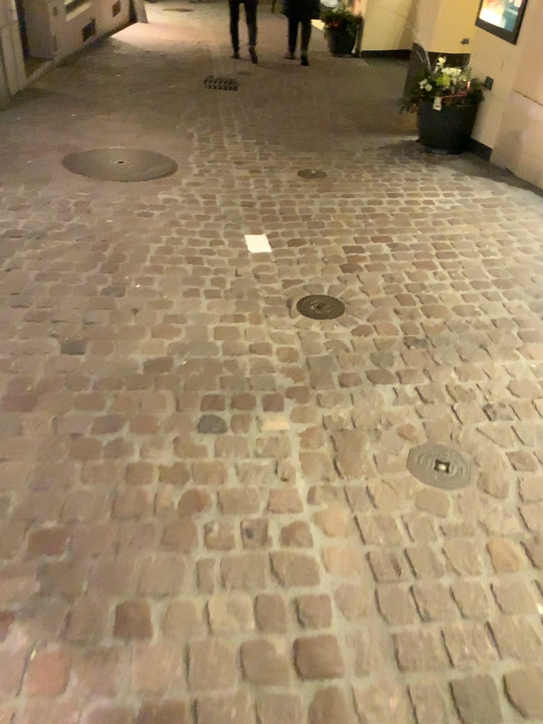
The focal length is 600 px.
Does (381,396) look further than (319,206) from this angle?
No

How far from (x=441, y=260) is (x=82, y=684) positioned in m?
2.40

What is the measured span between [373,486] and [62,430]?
93cm

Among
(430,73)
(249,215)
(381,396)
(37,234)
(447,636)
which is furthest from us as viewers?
(430,73)

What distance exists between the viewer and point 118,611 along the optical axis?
1.31 metres

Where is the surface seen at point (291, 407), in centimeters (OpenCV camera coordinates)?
(7, 17, 195)

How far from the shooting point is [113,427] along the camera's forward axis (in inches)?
71.1

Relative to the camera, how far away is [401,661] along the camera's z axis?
4.13 feet

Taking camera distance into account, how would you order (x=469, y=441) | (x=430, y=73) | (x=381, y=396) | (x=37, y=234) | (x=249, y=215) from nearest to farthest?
(x=469, y=441) < (x=381, y=396) < (x=37, y=234) < (x=249, y=215) < (x=430, y=73)

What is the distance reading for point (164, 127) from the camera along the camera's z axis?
188 inches

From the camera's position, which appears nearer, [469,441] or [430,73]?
[469,441]

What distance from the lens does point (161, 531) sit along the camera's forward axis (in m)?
1.50

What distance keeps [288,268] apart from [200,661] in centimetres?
189

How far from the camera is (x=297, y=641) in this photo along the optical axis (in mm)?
1281

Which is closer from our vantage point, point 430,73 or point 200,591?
point 200,591

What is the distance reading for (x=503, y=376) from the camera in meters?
2.13

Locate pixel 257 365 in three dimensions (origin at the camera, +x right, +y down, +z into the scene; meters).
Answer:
(-0.05, 0.04, 2.14)

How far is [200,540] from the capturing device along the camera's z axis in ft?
4.87

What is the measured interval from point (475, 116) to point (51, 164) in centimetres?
307

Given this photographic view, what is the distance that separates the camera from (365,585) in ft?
4.61

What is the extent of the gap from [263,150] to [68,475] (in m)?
3.44

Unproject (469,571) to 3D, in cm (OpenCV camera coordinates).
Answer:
(48, 53, 145)

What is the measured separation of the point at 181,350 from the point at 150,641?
111 centimetres
